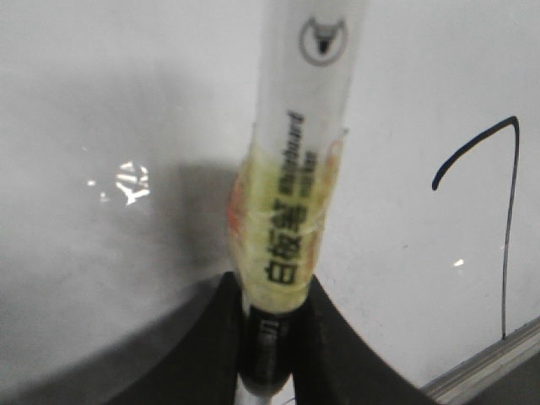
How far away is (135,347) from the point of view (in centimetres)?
11.8

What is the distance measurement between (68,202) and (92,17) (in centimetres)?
4.4

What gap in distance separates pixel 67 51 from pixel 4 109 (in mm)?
19

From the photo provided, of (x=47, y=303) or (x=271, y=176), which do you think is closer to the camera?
(x=271, y=176)

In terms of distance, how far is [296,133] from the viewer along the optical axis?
82 millimetres

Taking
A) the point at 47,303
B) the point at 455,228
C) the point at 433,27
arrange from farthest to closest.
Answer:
the point at 455,228, the point at 433,27, the point at 47,303

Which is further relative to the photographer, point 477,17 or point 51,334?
point 477,17

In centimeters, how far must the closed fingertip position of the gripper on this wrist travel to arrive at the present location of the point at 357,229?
4.8

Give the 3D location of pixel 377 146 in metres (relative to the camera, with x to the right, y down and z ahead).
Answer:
(0.037, -0.014, 0.145)

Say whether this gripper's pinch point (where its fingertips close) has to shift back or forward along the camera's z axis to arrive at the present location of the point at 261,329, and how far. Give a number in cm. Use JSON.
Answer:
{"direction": "back", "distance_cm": 2.6}

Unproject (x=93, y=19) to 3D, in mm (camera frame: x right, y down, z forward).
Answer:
(-41, -39, 98)

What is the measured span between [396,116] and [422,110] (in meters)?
0.013

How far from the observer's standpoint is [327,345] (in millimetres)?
78

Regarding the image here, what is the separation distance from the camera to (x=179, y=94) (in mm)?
111

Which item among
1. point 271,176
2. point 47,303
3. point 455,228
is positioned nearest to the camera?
point 271,176

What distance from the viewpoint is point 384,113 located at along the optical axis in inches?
5.64

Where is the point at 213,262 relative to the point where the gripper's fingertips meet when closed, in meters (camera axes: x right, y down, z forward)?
(-0.017, -0.010, 0.008)

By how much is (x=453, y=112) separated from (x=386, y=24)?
0.046m

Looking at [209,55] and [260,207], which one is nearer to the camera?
[260,207]

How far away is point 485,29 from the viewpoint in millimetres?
159

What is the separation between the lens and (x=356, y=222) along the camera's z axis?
0.147 metres

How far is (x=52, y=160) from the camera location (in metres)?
0.100

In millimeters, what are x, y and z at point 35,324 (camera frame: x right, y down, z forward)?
(-59, 35, 105)

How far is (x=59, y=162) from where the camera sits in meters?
0.101

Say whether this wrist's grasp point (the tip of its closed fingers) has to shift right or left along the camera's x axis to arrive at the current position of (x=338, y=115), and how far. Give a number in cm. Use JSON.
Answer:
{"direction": "right", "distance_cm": 2.3}

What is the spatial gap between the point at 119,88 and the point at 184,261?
5.1 cm

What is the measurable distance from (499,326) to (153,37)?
0.212 m
